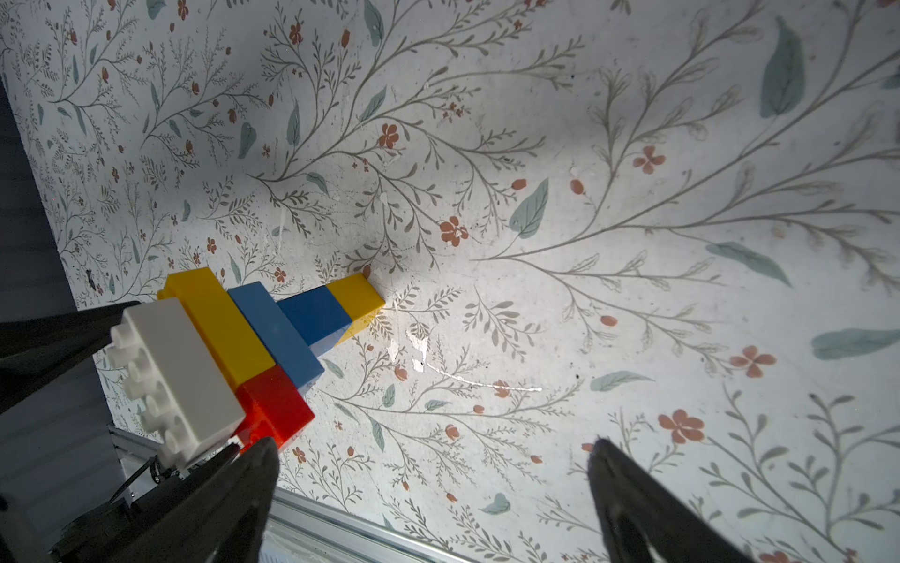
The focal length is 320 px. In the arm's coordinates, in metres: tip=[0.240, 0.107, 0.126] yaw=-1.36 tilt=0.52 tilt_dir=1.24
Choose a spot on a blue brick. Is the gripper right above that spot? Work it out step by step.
Blue brick: pixel (282, 341)
Spot straight below the gripper: (521, 326)
Offset right in the image ≈ -0.109 m
Offset up in the image ≈ 0.002 m
Image right, in the arm's axes = (cos(yaw), sin(yaw)) = (cos(-1.36), sin(-1.36)) = (0.209, -0.978)
Image up, in the arm's axes = (-sin(yaw), cos(yaw)) = (0.978, 0.209)
Move = offset right · image right + offset up · image up = -0.109 · (0.209, -0.978) + 0.002 · (0.978, 0.209) = (-0.021, 0.107) m
Target = tip + move = (0.240, 0.107) + (-0.021, 0.107) = (0.219, 0.214) m
Length of the move = √((-0.021)² + 0.107²) = 0.109 m
Lined up (within 0.02 m)? 0.109 ≥ 0.02, so no
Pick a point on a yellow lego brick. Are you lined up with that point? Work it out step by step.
Yellow lego brick: pixel (239, 353)
Spot straight below the gripper: (521, 326)
Offset right in the image ≈ -0.113 m
Offset up in the image ≈ 0.004 m
Image right, in the arm's axes = (cos(yaw), sin(yaw)) = (cos(-1.36), sin(-1.36)) = (0.209, -0.978)
Image up, in the arm's axes = (-sin(yaw), cos(yaw)) = (0.978, 0.209)
Move = offset right · image right + offset up · image up = -0.113 · (0.209, -0.978) + 0.004 · (0.978, 0.209) = (-0.020, 0.111) m
Target = tip + move = (0.240, 0.107) + (-0.020, 0.111) = (0.220, 0.218) m
Length of the move = √((-0.020)² + 0.111²) = 0.113 m
Lined up (within 0.02 m)? 0.113 ≥ 0.02, so no
